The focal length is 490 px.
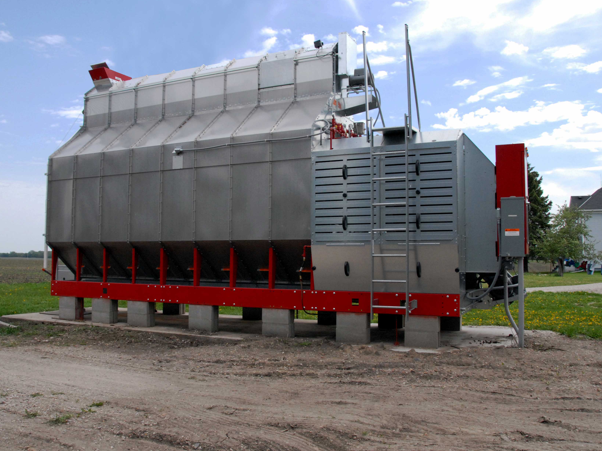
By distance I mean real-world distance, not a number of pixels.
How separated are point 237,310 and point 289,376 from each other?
9378mm

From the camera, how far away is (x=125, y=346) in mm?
9923

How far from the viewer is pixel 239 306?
35.2ft

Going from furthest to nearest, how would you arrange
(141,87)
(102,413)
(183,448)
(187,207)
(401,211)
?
(141,87)
(187,207)
(401,211)
(102,413)
(183,448)

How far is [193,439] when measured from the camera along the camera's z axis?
4754 millimetres

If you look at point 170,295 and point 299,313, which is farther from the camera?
point 299,313

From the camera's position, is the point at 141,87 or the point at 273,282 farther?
the point at 141,87

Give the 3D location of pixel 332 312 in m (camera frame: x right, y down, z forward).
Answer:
(0.78, 2.16, 12.12)

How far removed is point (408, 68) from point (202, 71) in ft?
18.3

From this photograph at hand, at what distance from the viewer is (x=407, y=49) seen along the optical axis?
868 centimetres

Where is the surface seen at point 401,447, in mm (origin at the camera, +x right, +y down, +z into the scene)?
(929, 2053, 4547)

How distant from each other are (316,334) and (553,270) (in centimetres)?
4163

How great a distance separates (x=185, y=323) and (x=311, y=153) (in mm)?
5778

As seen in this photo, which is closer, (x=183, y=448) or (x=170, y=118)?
(x=183, y=448)

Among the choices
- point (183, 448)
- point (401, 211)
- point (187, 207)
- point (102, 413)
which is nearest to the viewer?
point (183, 448)

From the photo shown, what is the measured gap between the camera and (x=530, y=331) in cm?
1040

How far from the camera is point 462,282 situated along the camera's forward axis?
859 cm

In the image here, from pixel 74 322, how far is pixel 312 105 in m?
8.17

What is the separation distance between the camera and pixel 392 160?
8678 millimetres

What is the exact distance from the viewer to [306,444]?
182 inches

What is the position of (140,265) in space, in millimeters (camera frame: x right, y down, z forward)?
(-3993, 993, 12127)

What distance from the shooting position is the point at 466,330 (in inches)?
424

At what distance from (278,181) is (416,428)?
19.0 feet
